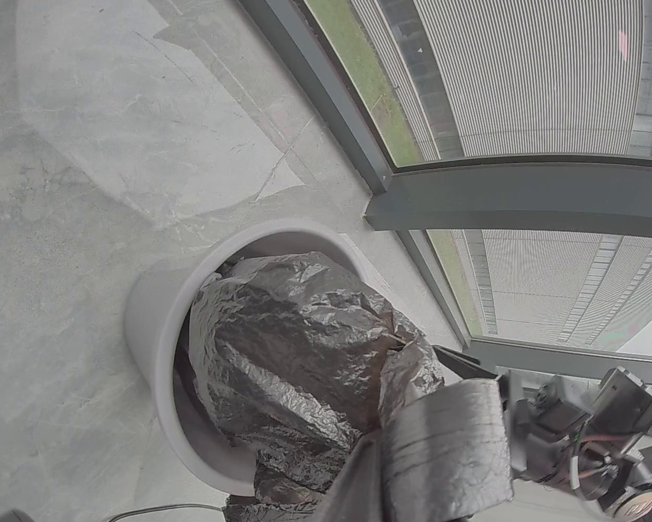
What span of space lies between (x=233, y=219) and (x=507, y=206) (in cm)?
46.2

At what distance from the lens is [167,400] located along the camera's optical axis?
0.137 metres

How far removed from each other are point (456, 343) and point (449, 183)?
1190 mm

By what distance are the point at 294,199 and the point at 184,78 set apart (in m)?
0.278

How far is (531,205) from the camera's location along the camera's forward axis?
0.378 metres

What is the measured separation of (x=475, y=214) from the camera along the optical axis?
44.6 centimetres

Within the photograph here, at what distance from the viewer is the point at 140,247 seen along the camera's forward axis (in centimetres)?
32.8

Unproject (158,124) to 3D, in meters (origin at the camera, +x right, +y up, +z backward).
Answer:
(-0.231, 0.186, -0.331)

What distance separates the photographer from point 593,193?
0.327 m

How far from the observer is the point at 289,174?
517 millimetres

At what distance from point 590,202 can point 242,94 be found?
62.0 cm

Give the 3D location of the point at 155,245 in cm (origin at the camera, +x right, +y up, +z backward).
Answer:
(-22.8, 2.5, -34.2)

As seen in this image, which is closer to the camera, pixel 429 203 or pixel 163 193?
pixel 163 193

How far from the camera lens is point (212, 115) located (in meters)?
0.388

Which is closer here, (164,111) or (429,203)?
(164,111)

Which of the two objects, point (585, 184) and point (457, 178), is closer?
point (585, 184)

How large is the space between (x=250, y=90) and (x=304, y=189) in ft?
0.681

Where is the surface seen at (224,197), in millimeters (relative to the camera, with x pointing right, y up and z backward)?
(-159, 99, -418)

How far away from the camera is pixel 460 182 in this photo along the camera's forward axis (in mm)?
489

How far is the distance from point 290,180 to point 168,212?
0.235 meters

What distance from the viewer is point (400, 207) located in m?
0.553
